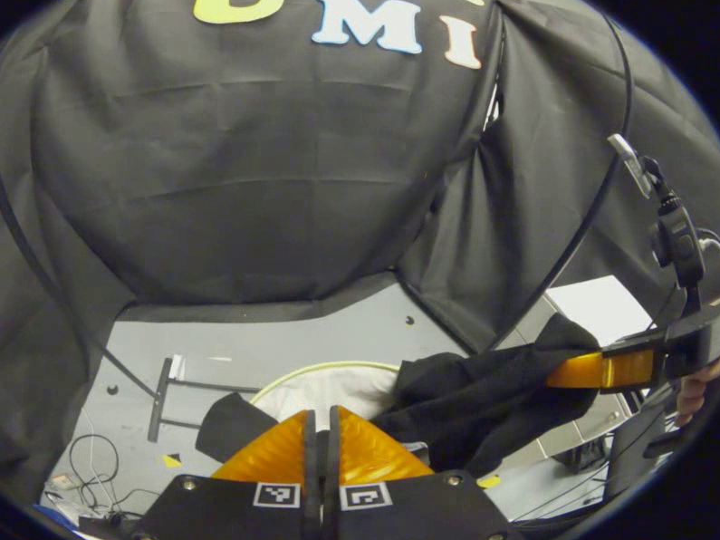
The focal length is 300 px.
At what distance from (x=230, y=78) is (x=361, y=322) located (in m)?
1.14

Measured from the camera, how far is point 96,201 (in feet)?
2.00

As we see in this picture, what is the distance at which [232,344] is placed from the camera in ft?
3.29

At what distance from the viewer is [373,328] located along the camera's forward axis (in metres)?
1.21

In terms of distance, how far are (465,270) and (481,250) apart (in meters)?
0.12

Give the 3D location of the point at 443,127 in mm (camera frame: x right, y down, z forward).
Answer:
(352, -633, 988)

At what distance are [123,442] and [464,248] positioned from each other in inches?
63.50

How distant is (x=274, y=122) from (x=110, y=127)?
1.721 feet

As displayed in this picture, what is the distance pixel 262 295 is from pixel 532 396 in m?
1.11

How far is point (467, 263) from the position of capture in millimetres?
1230

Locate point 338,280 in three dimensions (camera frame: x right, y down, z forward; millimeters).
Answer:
(-96, 53, 1284)

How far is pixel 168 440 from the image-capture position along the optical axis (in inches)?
25.03

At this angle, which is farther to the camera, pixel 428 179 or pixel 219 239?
pixel 428 179

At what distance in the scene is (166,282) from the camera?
37.08 inches

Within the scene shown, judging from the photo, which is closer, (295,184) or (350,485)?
(350,485)

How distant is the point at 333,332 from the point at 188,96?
1.10 m

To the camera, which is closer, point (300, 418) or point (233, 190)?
point (300, 418)

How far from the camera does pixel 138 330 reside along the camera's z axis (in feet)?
3.01

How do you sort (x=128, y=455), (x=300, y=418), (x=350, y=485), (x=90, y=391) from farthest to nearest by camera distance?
(x=90, y=391)
(x=128, y=455)
(x=300, y=418)
(x=350, y=485)

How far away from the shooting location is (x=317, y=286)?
1.26 meters

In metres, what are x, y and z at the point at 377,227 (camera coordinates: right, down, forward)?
(0.074, -0.196, 1.180)

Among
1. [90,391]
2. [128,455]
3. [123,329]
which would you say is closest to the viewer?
[128,455]

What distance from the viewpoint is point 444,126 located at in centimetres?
98.7
